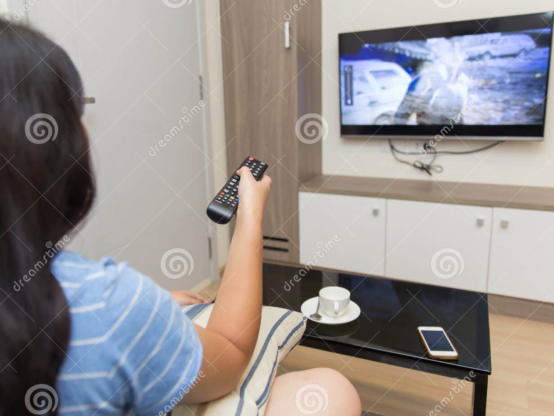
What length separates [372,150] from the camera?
2769 millimetres

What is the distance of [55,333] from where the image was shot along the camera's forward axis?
0.50 metres

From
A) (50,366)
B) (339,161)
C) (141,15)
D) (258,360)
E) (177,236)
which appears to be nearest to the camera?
(50,366)

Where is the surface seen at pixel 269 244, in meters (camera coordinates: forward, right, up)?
(2.82, -0.05, -0.22)

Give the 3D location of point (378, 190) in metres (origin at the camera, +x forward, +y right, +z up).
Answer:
(2.52, 0.54, 0.09)

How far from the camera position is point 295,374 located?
904mm

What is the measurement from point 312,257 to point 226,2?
4.98ft

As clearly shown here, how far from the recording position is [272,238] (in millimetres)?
2800

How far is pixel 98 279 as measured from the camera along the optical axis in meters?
0.53

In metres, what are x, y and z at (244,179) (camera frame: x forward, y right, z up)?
(0.89, -0.06, 0.06)

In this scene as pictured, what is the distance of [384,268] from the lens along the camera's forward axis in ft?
8.22

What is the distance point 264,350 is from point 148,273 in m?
1.46

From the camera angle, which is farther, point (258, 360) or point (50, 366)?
point (258, 360)

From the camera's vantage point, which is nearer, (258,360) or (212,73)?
(258,360)

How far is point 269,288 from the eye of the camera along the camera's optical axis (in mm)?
1684

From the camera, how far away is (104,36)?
74.1 inches

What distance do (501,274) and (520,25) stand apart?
116 centimetres

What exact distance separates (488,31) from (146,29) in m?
1.62

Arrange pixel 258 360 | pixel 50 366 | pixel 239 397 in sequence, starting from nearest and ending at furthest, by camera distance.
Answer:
pixel 50 366
pixel 239 397
pixel 258 360

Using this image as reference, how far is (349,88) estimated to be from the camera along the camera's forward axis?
2.65 metres

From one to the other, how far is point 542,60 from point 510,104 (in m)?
0.23

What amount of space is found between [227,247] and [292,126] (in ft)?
2.85

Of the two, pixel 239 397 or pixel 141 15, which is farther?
pixel 141 15
